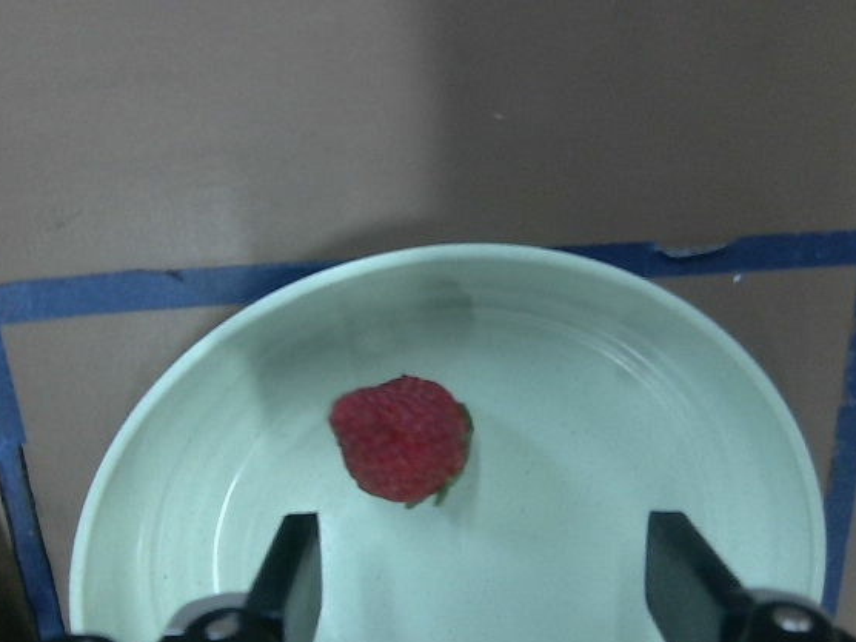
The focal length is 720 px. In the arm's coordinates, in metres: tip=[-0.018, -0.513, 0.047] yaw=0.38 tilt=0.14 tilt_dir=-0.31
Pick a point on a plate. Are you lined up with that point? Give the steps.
Plate: at (484, 615)
Going straight down, the gripper lands at: (464, 474)
Gap right in the image: about 0.006 m
Gap up in the image: about -0.049 m
Image right, in the arm's axes = (cos(yaw), sin(yaw)) = (cos(0.38), sin(0.38)) = (0.929, 0.371)
Image up, in the arm's axes = (-sin(yaw), cos(yaw)) = (-0.371, 0.929)
Move = gap right * image right + gap up * image up = 0.006 * (0.929, 0.371) + (-0.049) * (-0.371, 0.929) = (0.024, -0.043) m
Target = tip + move = (-0.018, -0.513) + (0.024, -0.043) = (0.006, -0.556) m
Distance to move = sqrt(0.024^2 + (-0.043)^2) = 0.049 m
Lined up (within 0.02 m)? 0.049 >= 0.02, so no
